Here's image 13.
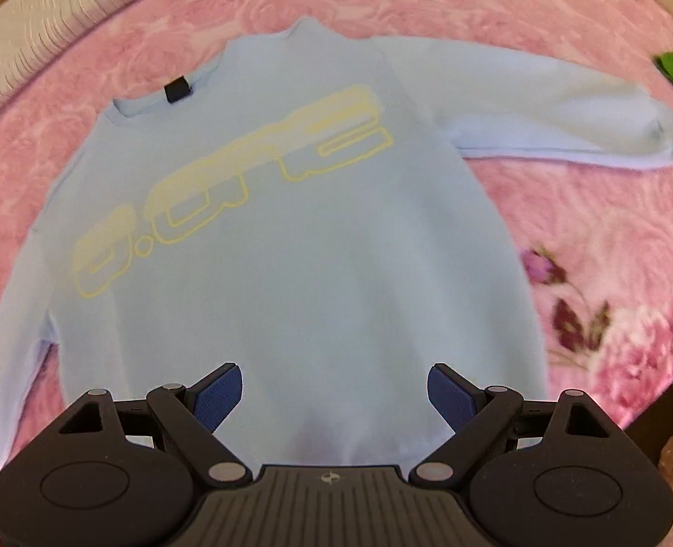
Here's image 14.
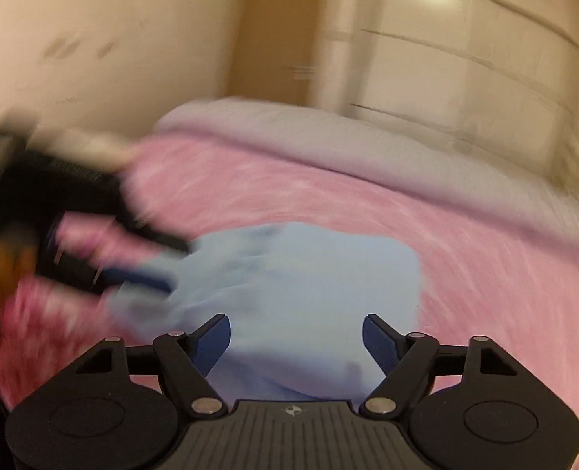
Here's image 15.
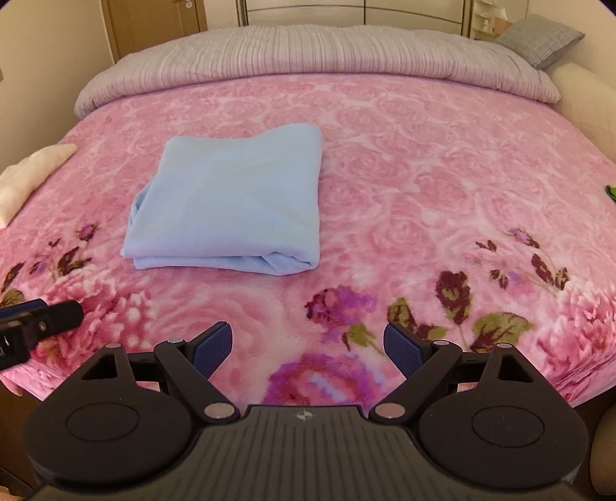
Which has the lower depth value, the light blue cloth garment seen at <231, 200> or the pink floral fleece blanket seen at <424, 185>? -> light blue cloth garment
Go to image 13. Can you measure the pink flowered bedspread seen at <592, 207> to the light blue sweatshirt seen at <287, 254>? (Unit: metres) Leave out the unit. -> 0.299
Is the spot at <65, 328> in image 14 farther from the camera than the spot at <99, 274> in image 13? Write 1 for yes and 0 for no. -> 0
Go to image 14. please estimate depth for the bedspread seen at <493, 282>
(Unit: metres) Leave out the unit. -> 0.407
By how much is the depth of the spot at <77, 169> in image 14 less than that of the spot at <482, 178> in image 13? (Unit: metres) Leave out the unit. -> 0.154
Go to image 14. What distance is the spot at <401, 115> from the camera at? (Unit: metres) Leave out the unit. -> 1.936
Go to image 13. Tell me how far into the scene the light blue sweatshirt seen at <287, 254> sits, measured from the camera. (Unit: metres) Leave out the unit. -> 0.305
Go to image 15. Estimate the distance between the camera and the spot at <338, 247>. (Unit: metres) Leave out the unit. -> 0.302
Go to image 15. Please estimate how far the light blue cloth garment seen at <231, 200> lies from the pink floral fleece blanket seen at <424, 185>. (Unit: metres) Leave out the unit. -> 0.265
